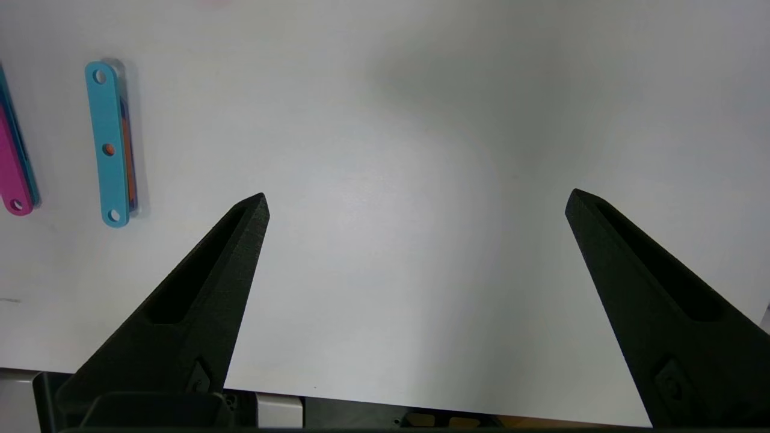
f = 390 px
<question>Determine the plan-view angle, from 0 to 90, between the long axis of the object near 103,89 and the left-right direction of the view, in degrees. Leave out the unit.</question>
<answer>84</answer>
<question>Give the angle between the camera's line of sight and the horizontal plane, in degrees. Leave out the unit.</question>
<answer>74</answer>
